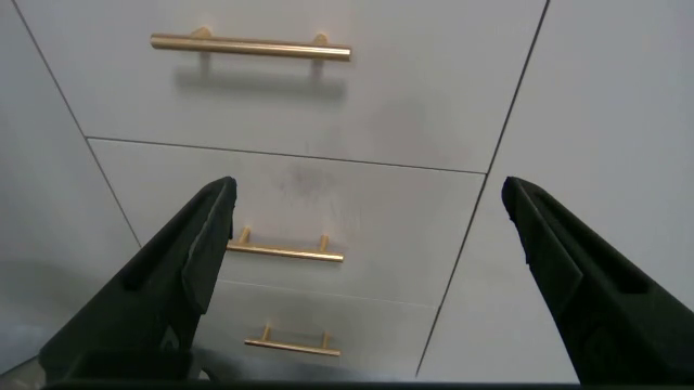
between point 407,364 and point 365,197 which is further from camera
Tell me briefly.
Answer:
I'd go with point 407,364.
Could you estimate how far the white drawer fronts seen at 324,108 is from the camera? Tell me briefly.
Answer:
Roughly 301 millimetres.
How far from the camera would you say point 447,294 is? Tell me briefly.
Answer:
Looks like 463 millimetres.
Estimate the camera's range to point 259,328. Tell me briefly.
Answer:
Maybe 575 millimetres.
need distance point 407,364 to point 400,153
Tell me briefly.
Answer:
Straight line: 441 millimetres.
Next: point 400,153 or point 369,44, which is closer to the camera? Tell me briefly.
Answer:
Should be point 369,44.
